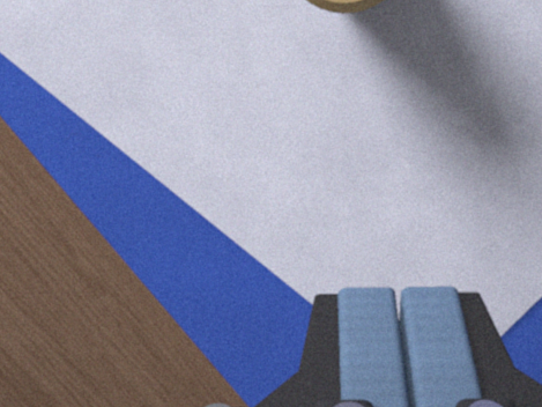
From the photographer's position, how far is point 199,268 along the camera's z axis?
483 millimetres

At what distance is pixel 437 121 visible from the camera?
0.428 meters

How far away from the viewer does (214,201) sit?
0.466 metres

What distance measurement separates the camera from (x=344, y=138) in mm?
440

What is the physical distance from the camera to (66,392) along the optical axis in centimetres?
155.2

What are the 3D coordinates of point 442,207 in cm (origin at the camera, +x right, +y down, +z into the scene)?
(10.3, 0.2, 44.0)

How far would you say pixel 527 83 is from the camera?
1.354 ft

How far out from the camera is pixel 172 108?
0.455 metres

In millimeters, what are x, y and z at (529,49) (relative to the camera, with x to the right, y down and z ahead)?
(145, -86, 408)

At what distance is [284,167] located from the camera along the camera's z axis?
1.482ft

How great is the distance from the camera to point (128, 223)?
1.585ft
